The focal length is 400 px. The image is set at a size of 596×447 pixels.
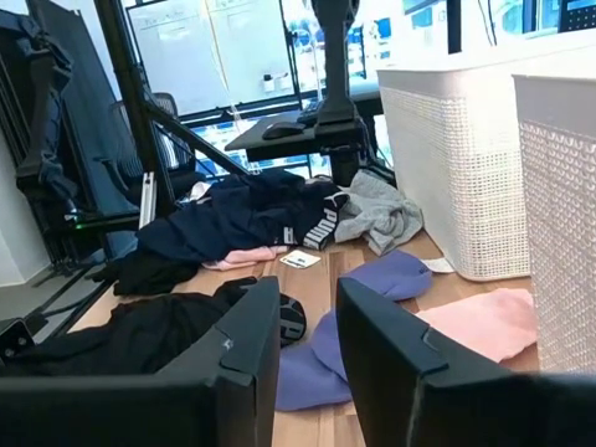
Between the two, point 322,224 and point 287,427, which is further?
point 322,224

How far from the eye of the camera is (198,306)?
0.407 meters

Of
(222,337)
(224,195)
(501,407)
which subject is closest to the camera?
(501,407)

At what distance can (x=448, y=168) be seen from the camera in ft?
1.295

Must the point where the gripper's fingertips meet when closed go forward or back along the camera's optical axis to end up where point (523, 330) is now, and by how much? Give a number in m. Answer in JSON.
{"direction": "forward", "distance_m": 0.232}

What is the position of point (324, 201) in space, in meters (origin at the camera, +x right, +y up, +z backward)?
(0.039, 0.032, -0.603)

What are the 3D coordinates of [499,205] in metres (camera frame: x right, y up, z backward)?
(0.192, 0.017, -0.394)

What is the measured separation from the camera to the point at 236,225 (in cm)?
59.8

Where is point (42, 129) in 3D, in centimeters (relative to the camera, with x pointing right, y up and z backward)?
(-49.8, 18.3, -75.5)

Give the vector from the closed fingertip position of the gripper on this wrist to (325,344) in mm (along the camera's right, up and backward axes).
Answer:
(20, -89, -251)

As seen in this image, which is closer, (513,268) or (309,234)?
(513,268)

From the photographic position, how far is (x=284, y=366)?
0.345m

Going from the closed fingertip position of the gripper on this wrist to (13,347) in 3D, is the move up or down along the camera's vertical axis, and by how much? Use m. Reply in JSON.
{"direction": "down", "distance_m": 0.106}

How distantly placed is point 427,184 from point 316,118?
34.2cm

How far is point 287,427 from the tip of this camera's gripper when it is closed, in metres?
0.227

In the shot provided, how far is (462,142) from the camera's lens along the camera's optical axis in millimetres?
370

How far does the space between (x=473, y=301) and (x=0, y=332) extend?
1.508ft

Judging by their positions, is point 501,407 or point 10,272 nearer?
point 501,407

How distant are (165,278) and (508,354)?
394 millimetres

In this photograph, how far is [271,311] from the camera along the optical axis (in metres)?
0.083

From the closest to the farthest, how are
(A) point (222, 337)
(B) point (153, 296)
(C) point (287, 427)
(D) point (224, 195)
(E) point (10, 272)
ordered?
(A) point (222, 337) < (C) point (287, 427) < (B) point (153, 296) < (D) point (224, 195) < (E) point (10, 272)

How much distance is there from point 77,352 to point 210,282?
19.0cm

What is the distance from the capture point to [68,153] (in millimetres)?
2229

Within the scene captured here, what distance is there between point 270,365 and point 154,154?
0.733 metres

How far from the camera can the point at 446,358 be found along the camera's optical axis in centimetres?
6.5

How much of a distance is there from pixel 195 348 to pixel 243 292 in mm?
393

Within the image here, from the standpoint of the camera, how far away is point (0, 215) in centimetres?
273.3
